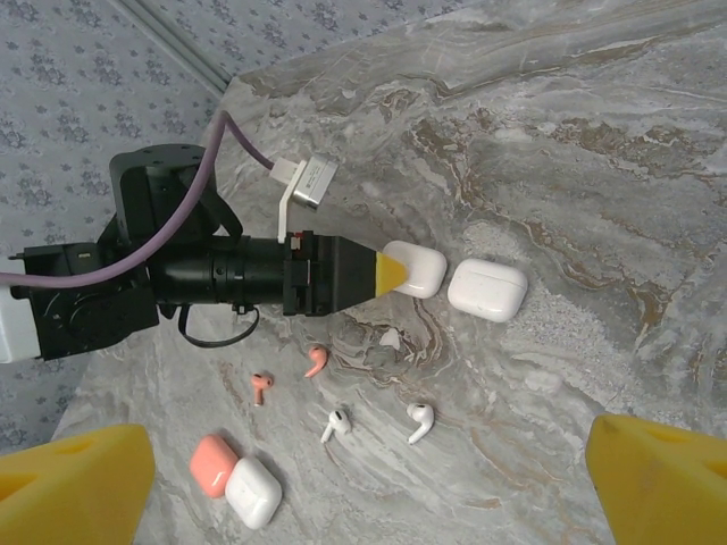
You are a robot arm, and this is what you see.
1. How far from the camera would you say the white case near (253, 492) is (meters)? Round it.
0.38 meters
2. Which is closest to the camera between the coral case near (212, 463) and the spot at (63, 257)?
the spot at (63, 257)
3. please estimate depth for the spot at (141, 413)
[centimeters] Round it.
56 centimeters
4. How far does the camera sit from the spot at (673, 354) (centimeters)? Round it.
27 centimeters
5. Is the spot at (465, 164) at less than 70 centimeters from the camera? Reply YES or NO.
YES
